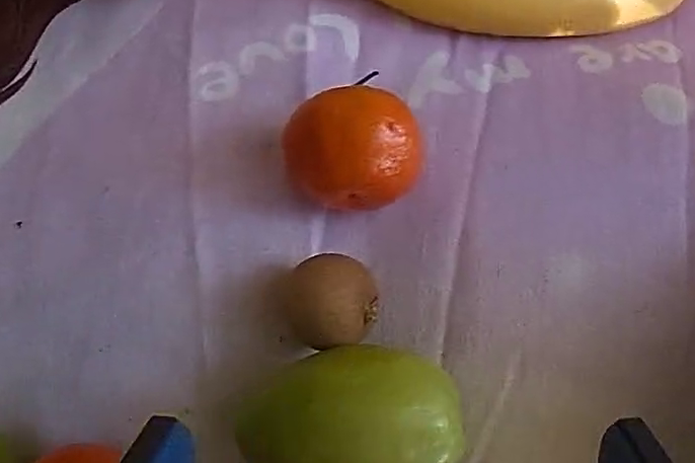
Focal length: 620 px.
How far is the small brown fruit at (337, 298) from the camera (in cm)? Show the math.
Real size ≈ 2.3 cm
Endpoints: (285, 308), (377, 291)
Apparent size = sqrt((377 - 285)^2 + (308 - 291)^2) = 94 px
Distance = focal length * real size / apparent size = 620 * 2.3 / 94 = 15.2 cm
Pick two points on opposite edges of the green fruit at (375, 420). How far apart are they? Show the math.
Real size ≈ 5.3 cm
Endpoints: (238, 441), (458, 409)
Apparent size = sqrt((458 - 238)^2 + (441 - 409)^2) = 222 px
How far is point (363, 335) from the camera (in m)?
0.15
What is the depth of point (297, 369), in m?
0.14
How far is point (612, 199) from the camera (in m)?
0.19
